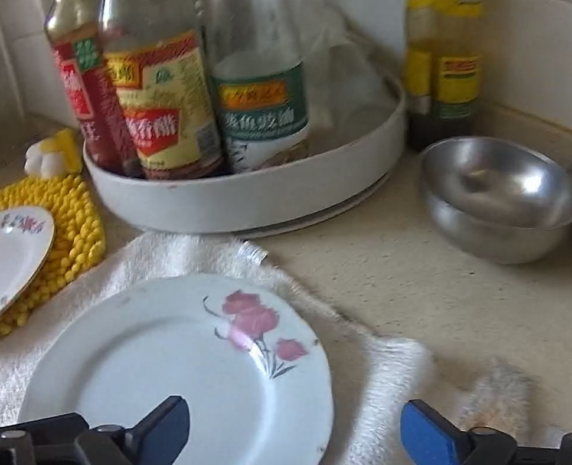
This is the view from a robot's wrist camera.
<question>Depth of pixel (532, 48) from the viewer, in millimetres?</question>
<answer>337 mm</answer>
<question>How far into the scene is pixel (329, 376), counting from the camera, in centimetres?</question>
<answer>20.6 cm</answer>
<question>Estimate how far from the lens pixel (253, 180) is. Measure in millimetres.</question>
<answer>287 mm</answer>
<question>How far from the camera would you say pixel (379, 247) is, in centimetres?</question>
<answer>30.4 cm</answer>
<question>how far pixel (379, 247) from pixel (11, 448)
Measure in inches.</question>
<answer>10.5 in</answer>
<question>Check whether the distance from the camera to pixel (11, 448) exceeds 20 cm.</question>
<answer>No</answer>
